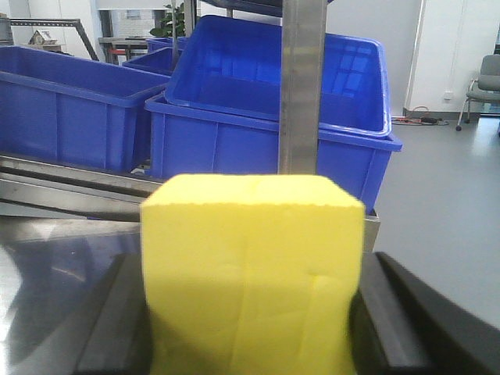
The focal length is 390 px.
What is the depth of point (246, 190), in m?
0.095
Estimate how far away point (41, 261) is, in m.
0.581
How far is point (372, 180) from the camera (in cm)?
73.1
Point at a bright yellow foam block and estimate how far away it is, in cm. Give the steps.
Location: (250, 235)
Endpoints: (143, 274), (359, 274)
Apparent size = 359 - 143 = 216 px
Actual size ~ 5.1 cm
Distance = focal length * actual size / apparent size = 390 * 5.1 / 216 = 9.2 cm
